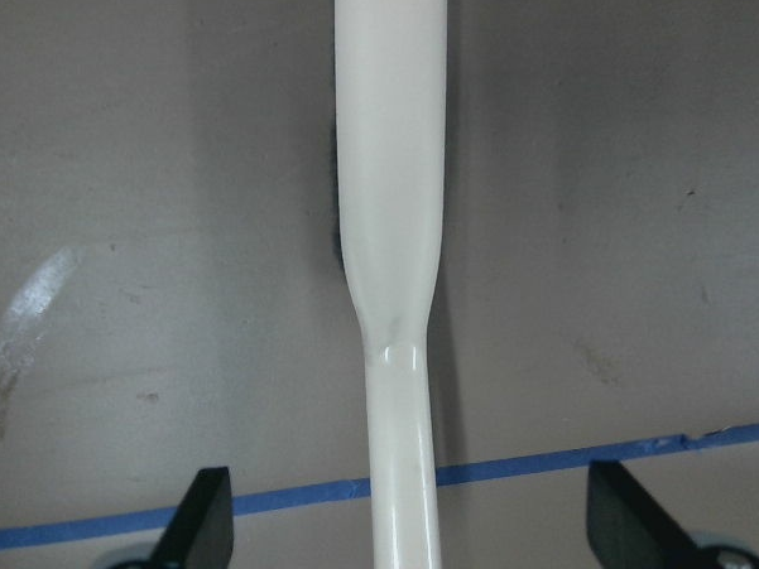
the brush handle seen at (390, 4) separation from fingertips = 15.2 centimeters
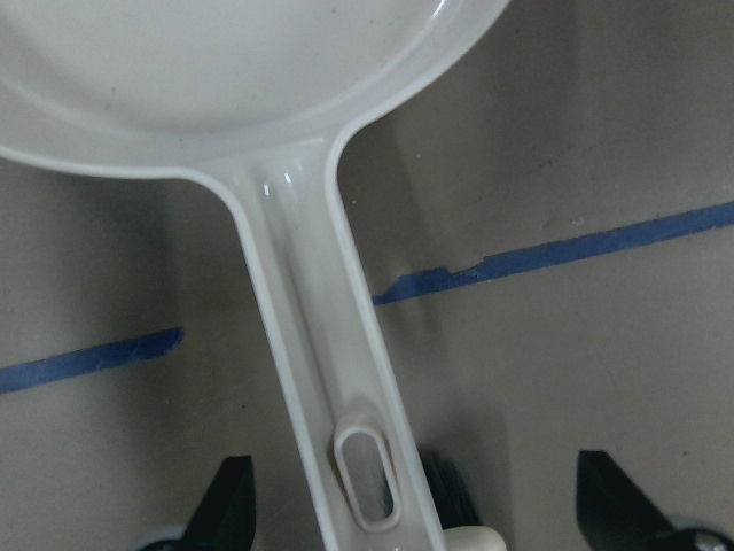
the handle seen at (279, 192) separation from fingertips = 9.1 centimeters
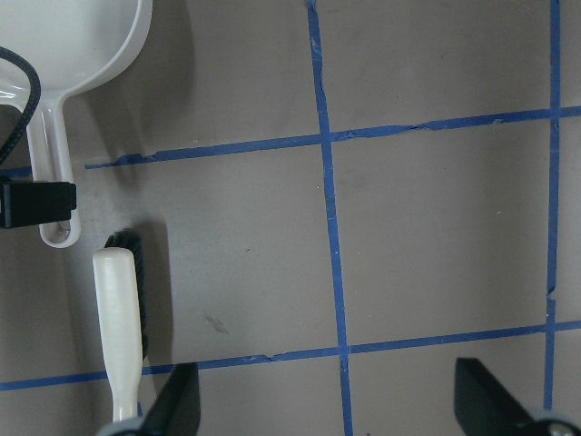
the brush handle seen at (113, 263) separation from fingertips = 29.9 centimeters
